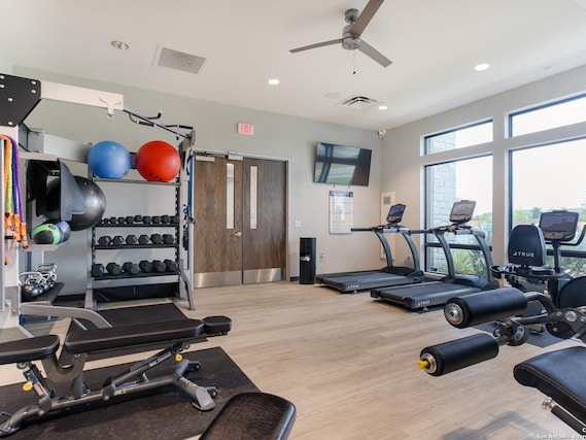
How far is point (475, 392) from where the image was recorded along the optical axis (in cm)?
217

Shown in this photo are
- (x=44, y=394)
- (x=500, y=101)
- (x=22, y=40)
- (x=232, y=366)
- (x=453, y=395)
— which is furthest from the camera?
(x=500, y=101)

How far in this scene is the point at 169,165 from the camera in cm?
411

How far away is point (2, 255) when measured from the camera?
2.46 m

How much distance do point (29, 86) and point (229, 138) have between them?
3.24 m

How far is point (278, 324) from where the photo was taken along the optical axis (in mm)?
3614

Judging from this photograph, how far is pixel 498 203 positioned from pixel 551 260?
43.2 inches

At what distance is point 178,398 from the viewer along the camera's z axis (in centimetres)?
208

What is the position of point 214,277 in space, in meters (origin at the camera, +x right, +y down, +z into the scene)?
(-1.40, 1.03, 5.69)

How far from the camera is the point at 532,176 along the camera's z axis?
4.85 m

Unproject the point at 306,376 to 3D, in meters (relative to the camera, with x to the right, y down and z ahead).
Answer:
(0.10, 1.18, 2.38)

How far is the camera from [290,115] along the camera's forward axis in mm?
6325

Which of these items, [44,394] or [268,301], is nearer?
[44,394]

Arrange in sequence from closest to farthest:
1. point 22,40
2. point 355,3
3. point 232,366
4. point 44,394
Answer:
point 44,394, point 232,366, point 355,3, point 22,40

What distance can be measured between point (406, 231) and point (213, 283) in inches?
139

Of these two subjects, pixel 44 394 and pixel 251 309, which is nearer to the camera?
pixel 44 394

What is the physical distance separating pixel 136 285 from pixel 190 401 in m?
3.12

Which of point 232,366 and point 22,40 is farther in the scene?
point 22,40

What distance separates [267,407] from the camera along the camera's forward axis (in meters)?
0.97

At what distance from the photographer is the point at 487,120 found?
5.43 metres

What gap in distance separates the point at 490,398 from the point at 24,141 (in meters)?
4.90

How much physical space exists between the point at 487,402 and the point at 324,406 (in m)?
1.06

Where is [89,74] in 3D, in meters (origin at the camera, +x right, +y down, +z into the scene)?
(-2.90, -2.07, 4.55)
